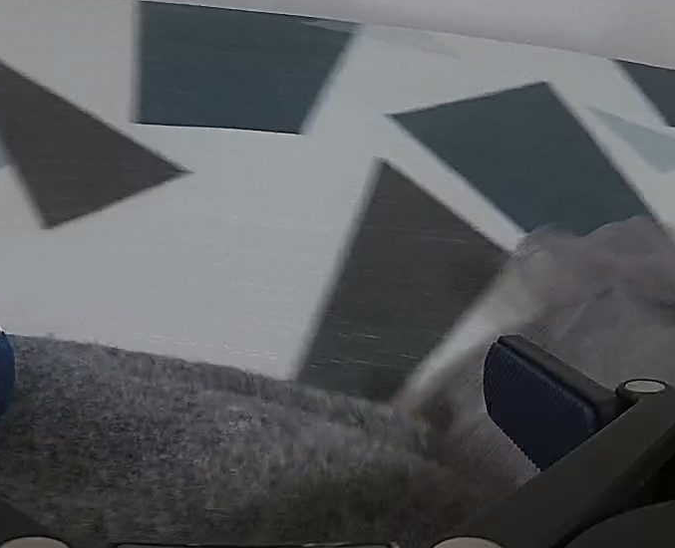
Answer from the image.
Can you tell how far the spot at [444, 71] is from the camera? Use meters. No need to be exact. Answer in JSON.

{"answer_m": 0.34}

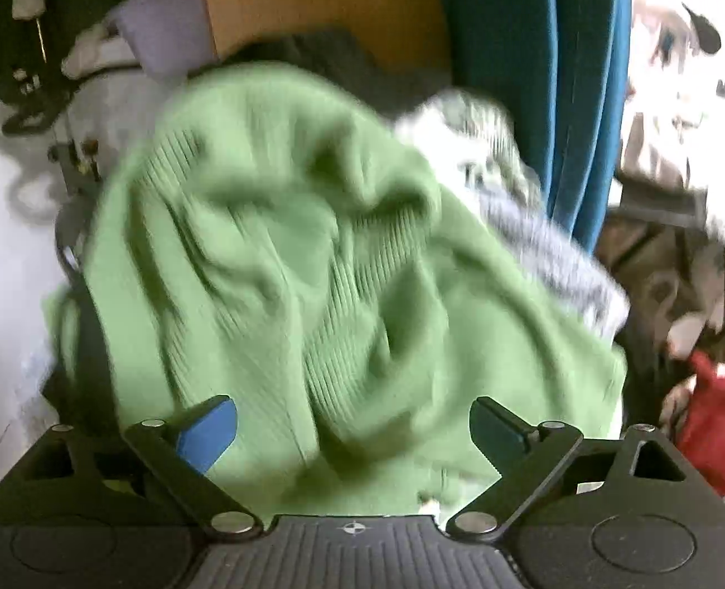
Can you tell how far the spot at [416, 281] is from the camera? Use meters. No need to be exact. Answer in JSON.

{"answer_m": 0.18}

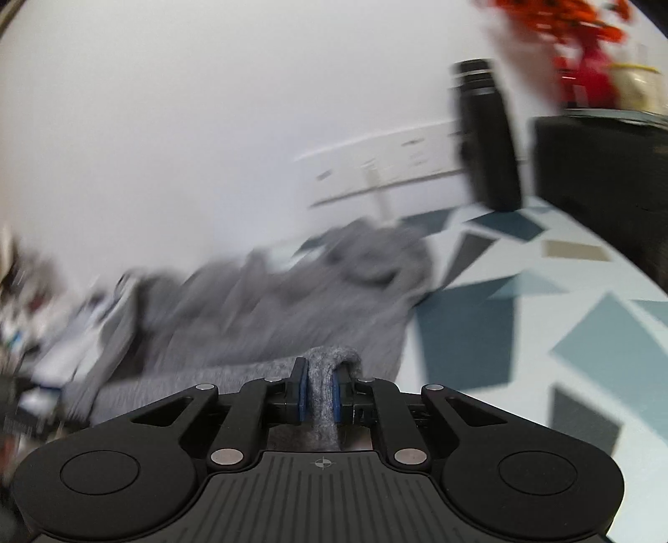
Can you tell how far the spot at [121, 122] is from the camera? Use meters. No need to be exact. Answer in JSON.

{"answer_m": 0.55}

